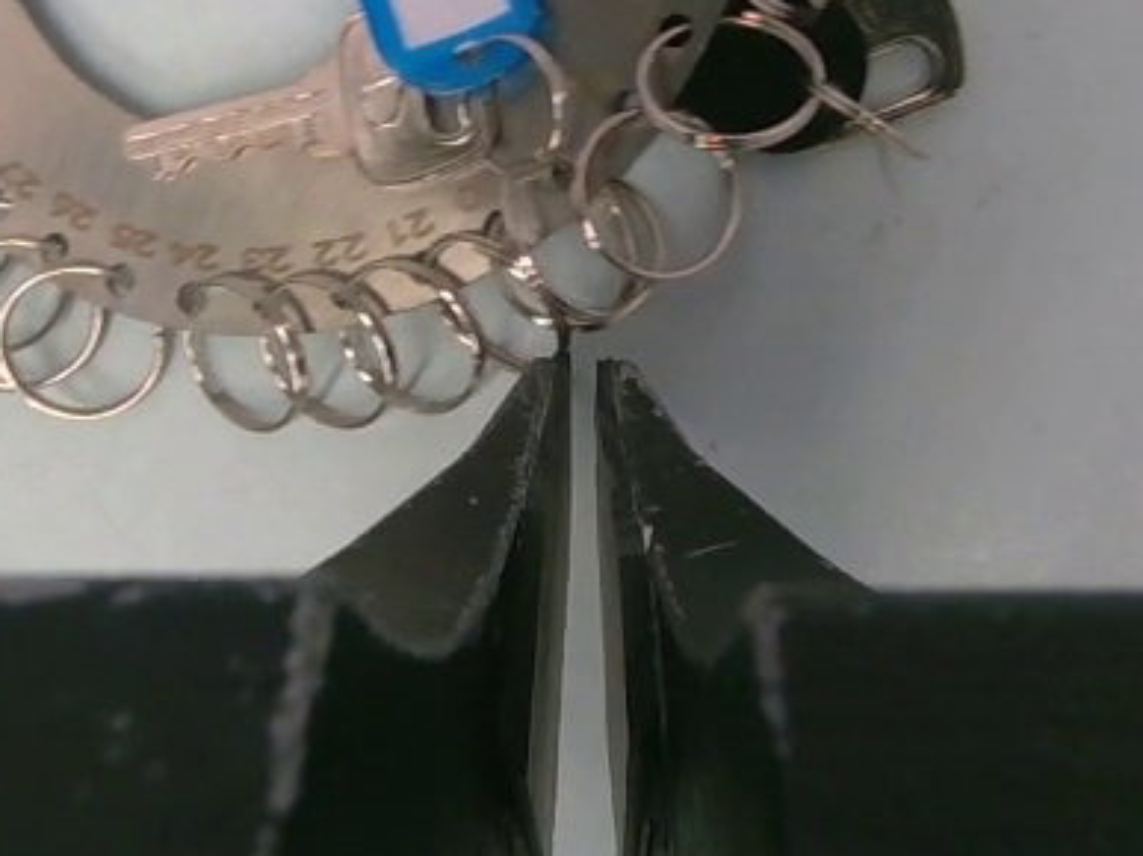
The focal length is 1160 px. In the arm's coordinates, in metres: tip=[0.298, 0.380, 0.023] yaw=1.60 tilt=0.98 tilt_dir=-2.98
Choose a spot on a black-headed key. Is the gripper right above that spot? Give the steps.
Black-headed key: at (769, 75)
Spot straight below the gripper: (589, 387)
Offset right in the picture ≈ 0.025 m
Offset up in the picture ≈ 0.041 m
Picture right, in the arm's axes = (cos(yaw), sin(yaw)) = (cos(1.60), sin(1.60)) = (-0.029, 1.000)
Picture up, in the arm's axes = (-sin(yaw), cos(yaw)) = (-1.000, -0.029)
Move = offset right · picture right + offset up · picture up = 0.025 · (-0.029, 1.000) + 0.041 · (-1.000, -0.029) = (-0.042, 0.024) m
Goal = tip + move = (0.298, 0.380) + (-0.042, 0.024) = (0.256, 0.404) m
Length of the move = √((-0.042)² + 0.024²) = 0.048 m
Lined up (within 0.02 m)? 0.048 ≥ 0.02, so no
